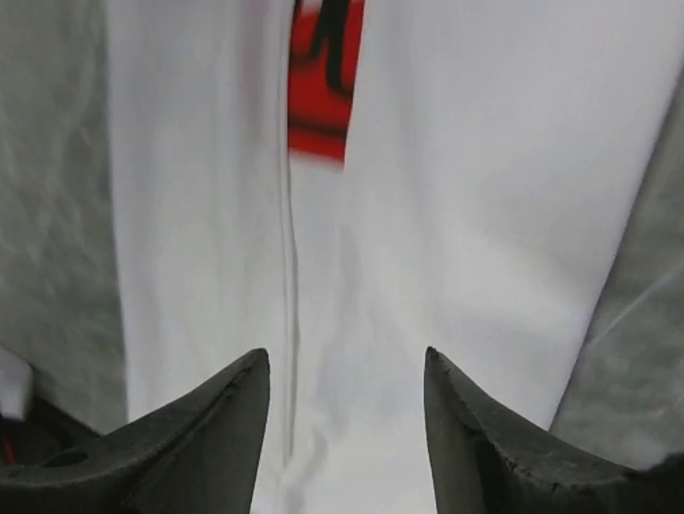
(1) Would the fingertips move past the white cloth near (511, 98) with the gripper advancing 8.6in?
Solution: Yes.
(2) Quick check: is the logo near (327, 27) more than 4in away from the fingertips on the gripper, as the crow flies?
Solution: Yes.
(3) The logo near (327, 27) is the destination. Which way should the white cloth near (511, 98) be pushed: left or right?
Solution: Left.
